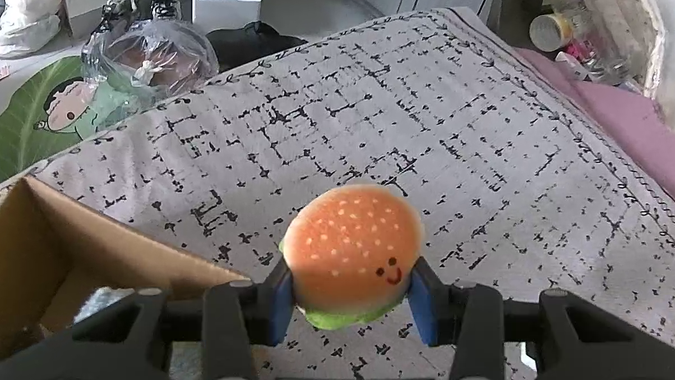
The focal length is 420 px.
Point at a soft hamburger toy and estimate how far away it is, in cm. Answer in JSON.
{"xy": [352, 253], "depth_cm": 12.9}
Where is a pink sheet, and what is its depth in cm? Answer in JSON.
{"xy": [634, 123], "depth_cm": 47.3}
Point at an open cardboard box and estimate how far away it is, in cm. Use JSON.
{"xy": [51, 241], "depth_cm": 20.9}
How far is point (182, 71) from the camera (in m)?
0.89
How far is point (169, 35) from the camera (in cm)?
88.5
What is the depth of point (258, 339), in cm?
9.7
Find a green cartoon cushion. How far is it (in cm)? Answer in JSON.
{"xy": [51, 118], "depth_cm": 81.0}
